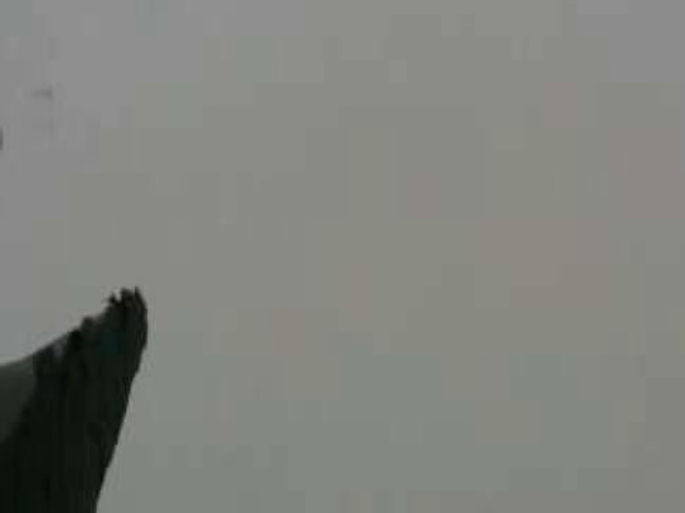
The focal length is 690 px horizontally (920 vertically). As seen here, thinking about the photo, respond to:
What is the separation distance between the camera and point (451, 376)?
483mm

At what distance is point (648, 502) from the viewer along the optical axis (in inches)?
16.96

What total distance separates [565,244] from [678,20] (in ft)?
0.402

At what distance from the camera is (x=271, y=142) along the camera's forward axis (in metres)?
0.538

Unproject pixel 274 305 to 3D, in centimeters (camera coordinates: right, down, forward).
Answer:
(-5.3, 2.9, 53.9)

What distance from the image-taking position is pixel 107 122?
600 mm

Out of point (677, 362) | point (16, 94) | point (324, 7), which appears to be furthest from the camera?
point (16, 94)

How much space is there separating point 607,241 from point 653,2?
0.375 ft

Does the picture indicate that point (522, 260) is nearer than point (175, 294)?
Yes

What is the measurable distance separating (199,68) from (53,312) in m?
0.219

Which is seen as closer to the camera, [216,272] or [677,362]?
[677,362]

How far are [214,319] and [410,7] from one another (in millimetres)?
237

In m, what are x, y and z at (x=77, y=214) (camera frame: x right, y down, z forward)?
(-0.232, -0.027, 0.615)

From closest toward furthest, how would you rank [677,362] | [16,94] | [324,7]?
[677,362] < [324,7] < [16,94]

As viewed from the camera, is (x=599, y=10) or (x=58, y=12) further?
(x=58, y=12)

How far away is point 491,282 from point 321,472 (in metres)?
0.171

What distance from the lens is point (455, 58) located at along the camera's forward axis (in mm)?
480

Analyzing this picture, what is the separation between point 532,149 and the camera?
1.507 ft

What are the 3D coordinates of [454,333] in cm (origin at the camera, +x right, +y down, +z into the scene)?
(7.8, 4.1, 48.2)

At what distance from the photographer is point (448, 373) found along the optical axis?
48.4 cm

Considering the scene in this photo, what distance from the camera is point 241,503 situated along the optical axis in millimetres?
553

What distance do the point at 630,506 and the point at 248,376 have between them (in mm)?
291

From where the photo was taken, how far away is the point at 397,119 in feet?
1.632
